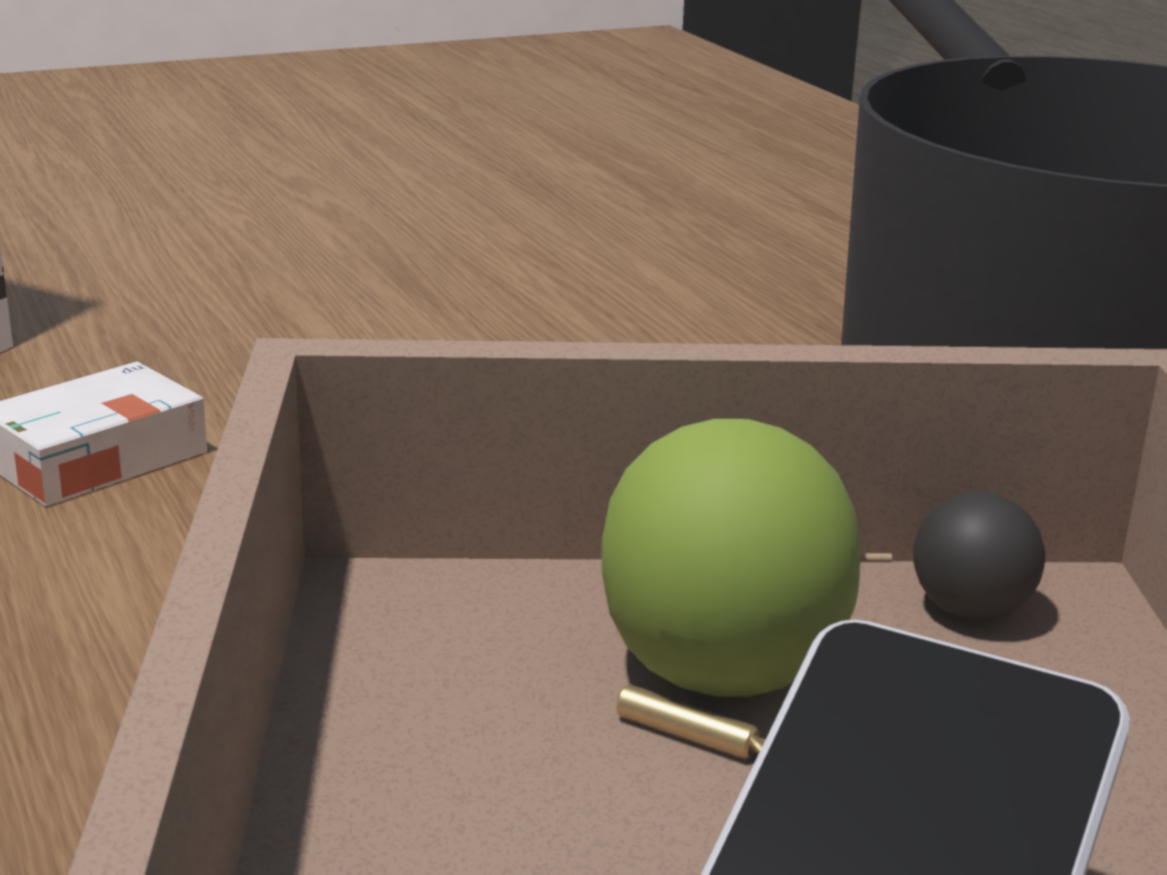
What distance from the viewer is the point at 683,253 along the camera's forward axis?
0.849 m

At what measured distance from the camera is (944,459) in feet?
1.800

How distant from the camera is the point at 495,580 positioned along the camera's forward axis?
0.545m

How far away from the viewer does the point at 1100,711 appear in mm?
384

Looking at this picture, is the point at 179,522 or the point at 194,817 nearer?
the point at 194,817

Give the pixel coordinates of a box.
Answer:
[97, 432]

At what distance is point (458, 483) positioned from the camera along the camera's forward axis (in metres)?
0.545

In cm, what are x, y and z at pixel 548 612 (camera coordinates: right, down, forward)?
(-1.1, 5.5, 52.9)

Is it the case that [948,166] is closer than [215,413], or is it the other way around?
[948,166]

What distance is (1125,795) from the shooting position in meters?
0.453

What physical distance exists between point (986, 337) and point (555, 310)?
220 mm

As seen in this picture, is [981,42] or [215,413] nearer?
[215,413]

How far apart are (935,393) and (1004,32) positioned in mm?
4826

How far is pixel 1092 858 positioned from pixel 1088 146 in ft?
1.404

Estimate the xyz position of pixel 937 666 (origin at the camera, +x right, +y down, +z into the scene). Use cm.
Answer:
(8.4, 5.4, 39.9)

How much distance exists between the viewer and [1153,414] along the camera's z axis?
54.2 cm

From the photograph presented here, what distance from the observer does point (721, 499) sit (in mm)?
449

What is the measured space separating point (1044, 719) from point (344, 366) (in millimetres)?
244
